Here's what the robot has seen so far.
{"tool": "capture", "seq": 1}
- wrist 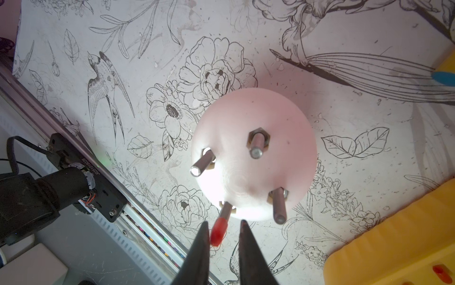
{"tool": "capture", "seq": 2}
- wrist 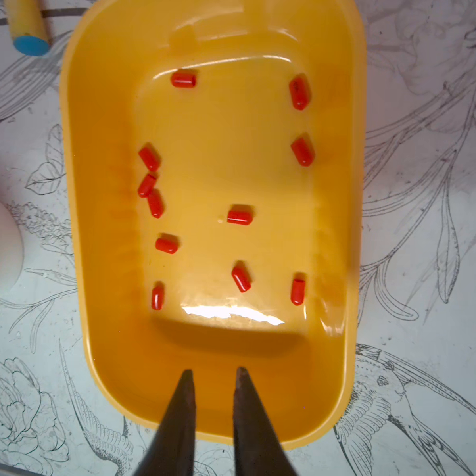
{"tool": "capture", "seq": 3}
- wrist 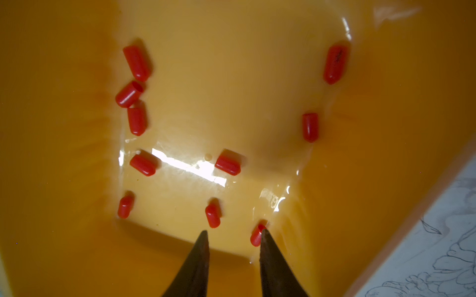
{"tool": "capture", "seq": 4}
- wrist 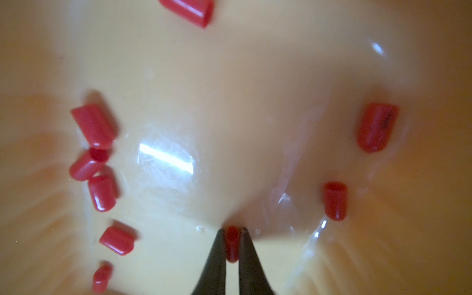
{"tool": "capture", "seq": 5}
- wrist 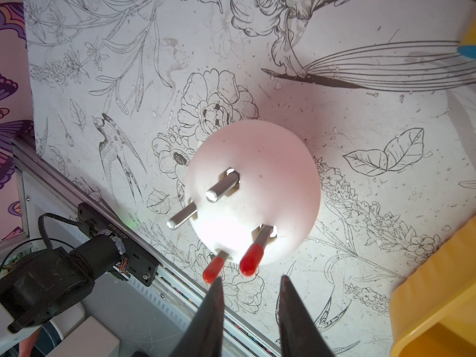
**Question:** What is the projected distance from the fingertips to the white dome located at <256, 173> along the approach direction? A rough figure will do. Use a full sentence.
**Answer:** Depth-wise, along the approach, the white dome located at <256, 173> lies in front of the fingers by 0.05 metres.

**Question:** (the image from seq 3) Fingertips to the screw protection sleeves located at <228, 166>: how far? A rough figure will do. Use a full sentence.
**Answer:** The separation between the fingertips and the screw protection sleeves located at <228, 166> measures 0.05 metres.

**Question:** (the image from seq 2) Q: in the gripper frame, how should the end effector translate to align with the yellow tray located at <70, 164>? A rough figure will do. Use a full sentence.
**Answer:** Getting the TCP in line with the yellow tray located at <70, 164> takes 0.09 metres left and 0.05 metres up.

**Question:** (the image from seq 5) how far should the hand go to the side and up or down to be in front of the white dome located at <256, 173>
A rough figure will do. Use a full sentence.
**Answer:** The horizontal and vertical correction to target the white dome located at <256, 173> is 0.00 metres right and 0.03 metres up.

